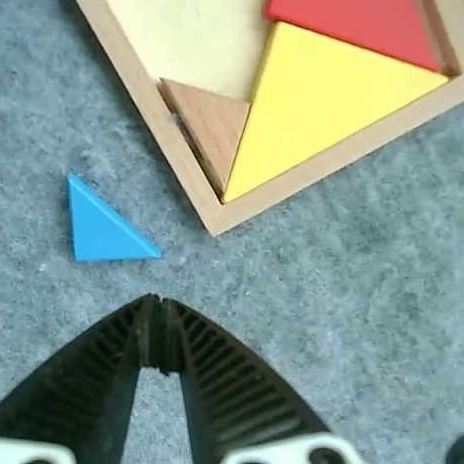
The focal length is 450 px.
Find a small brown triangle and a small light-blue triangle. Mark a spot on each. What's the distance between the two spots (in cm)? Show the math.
Small brown triangle: pixel (211, 123), depth ≈ 16.5 cm
Small light-blue triangle: pixel (101, 228), depth ≈ 17.5 cm
Difference in the image plane ≈ 5.7 cm
Depth difference = 17.5 - 16.5 = 1.0 cm
Straight-line distance = sqrt(difference in the image plane^2 + depth difference^2) = sqrt(5.7^2 + 1.0^2) = 5.8 cm
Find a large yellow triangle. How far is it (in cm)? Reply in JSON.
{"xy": [320, 91], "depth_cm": 16.4}
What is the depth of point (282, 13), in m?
0.157
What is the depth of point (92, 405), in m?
0.086
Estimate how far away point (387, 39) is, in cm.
16.1
